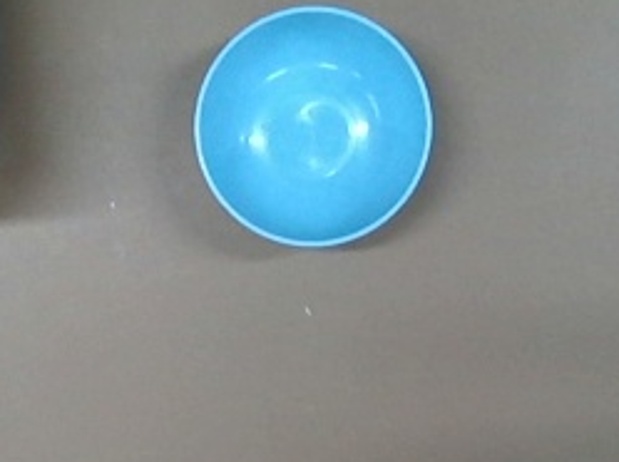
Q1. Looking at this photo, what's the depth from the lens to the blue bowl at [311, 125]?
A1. ~0.585 m

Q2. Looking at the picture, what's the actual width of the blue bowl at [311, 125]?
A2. ~0.138 m

